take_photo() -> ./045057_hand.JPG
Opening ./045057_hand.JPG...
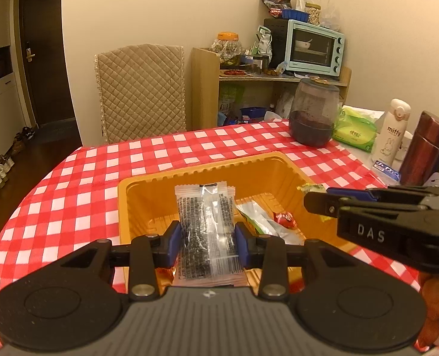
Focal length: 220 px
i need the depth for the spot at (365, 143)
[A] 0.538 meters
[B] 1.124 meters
[A]
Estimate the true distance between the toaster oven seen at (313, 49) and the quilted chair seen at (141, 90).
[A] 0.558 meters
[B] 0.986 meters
[B]
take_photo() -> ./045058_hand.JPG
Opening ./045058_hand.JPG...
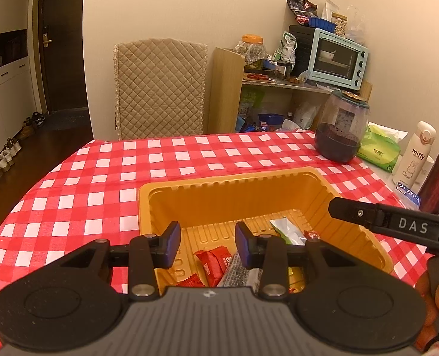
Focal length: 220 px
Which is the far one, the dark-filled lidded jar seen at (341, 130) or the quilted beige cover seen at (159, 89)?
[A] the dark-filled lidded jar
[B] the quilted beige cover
[B]
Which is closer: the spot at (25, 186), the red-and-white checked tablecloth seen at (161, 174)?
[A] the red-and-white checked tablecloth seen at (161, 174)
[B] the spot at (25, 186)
[A]
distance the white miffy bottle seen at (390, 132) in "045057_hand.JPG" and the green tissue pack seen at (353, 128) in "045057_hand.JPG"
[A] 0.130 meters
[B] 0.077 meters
[A]
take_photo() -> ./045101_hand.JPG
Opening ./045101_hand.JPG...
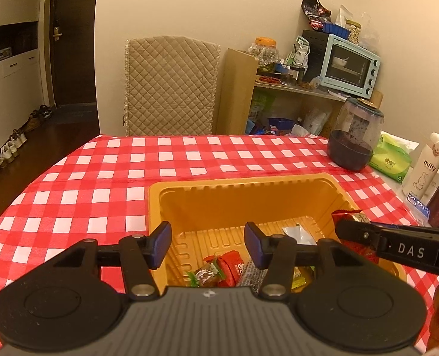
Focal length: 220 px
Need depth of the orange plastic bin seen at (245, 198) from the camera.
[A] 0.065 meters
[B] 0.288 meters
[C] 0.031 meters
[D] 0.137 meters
[B]
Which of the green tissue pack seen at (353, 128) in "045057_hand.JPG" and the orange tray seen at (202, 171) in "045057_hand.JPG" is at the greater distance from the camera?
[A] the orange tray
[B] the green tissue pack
[B]
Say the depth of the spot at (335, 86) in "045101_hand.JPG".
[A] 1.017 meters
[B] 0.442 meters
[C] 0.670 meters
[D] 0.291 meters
[A]
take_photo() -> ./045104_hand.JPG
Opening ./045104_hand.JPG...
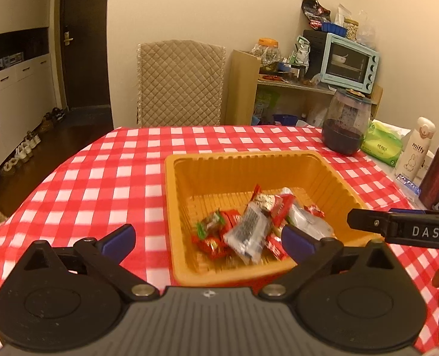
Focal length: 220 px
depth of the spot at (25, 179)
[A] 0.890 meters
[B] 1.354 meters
[B]
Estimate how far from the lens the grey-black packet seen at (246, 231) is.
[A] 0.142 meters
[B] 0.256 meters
[B]
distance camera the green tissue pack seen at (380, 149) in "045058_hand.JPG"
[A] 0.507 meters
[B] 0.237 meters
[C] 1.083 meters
[A]
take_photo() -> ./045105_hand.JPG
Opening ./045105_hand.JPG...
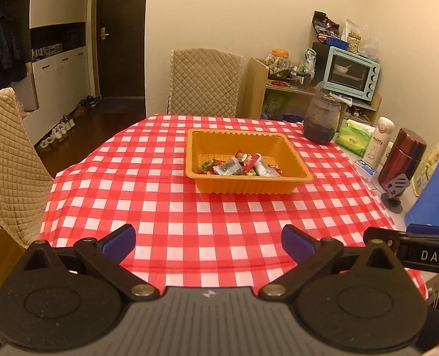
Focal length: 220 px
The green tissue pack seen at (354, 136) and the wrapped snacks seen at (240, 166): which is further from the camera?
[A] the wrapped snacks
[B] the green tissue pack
[B]
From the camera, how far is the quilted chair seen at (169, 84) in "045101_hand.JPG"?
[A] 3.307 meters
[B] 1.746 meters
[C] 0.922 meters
[C]
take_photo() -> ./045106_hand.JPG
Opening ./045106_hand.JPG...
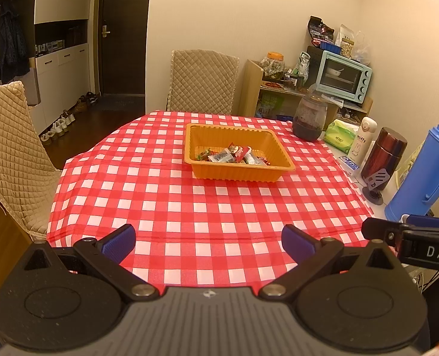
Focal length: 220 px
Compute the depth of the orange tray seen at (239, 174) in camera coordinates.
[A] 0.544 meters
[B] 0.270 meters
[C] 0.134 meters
[A]
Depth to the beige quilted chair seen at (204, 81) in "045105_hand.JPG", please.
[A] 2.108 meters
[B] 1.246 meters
[B]
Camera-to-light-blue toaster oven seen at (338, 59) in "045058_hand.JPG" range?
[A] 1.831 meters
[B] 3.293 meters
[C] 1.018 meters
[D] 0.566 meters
[C]
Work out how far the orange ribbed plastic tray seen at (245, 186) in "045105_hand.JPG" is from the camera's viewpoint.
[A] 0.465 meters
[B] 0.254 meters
[A]
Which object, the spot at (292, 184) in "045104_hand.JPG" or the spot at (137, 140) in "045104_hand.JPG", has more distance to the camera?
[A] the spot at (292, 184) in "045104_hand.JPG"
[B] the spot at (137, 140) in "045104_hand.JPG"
[B]
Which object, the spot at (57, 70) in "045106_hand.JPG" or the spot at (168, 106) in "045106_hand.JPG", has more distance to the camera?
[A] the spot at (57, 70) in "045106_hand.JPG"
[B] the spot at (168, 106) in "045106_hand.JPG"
[A]
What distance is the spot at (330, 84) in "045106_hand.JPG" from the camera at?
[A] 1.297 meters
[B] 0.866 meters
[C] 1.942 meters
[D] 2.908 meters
[A]
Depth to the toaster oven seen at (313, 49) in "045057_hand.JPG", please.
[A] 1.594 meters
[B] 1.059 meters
[B]
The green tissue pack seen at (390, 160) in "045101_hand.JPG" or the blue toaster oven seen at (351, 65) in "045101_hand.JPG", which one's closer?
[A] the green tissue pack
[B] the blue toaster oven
[A]
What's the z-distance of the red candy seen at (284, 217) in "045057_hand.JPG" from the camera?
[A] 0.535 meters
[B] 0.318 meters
[B]
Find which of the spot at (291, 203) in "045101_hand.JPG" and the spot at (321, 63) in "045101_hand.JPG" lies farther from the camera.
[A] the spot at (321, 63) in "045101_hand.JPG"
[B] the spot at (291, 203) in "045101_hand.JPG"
[A]
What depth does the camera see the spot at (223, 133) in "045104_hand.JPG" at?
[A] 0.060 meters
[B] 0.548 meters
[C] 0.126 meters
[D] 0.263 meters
[B]
